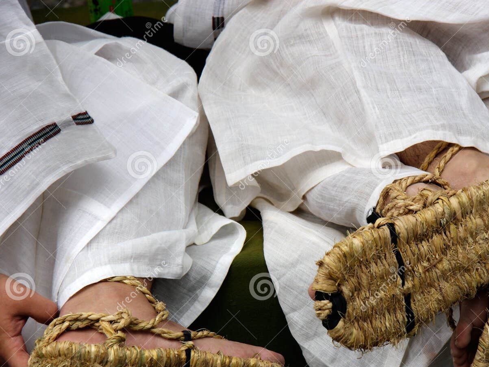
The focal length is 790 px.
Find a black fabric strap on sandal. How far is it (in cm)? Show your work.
Position in the image: (402, 278)
Opposite edges: (392, 222), (412, 328)
Apparent size = sqrt((412 - 392)^2 + (328 - 222)^2) = 108 px
Real size: about 10.0 cm
Depth = focal length * real size / apparent size = 790 * 10.0 / 108 = 73.1 cm
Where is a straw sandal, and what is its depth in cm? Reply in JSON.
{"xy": [441, 256], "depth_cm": 73.3}
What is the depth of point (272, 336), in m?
0.90
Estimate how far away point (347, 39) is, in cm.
88.6
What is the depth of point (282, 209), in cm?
93.1
